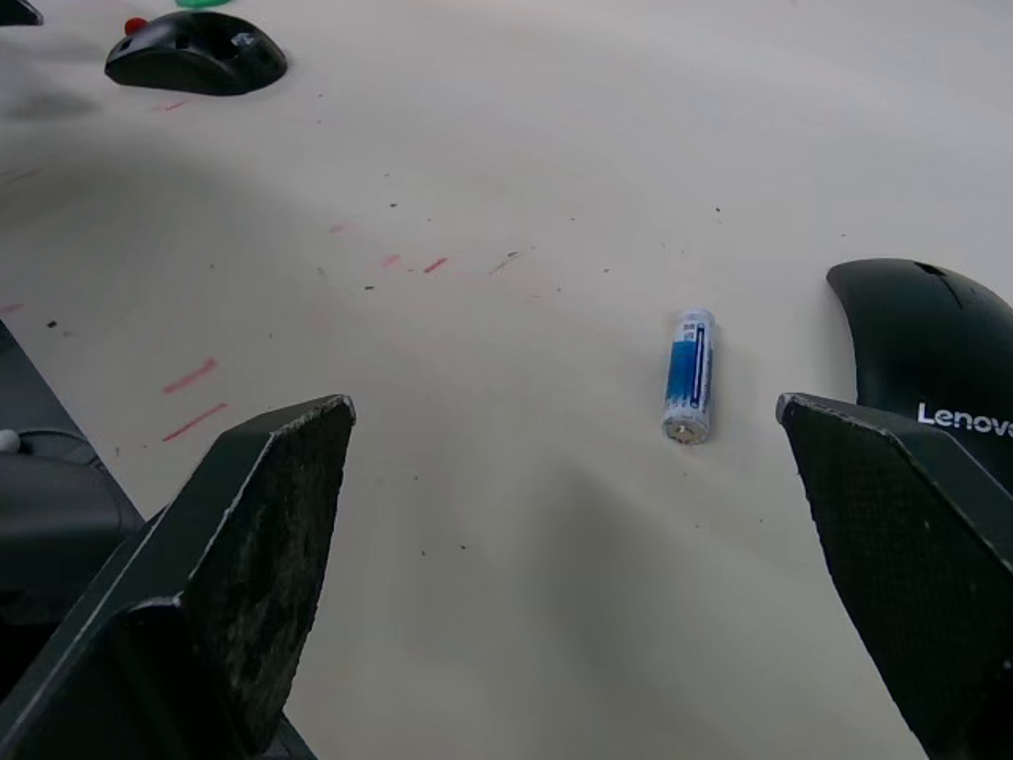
(1) Give me the range from the camera to the battery. Tell me briefly.
Solution: 7.3 inches or so.
(2) What's the actual width across the battery? Answer in a sentence.
Solution: That'd be about 0.5 inches.
(3) Tell me the distance from the camera to the cover. Tell me briefly.
Solution: Depth: 7.0 inches.
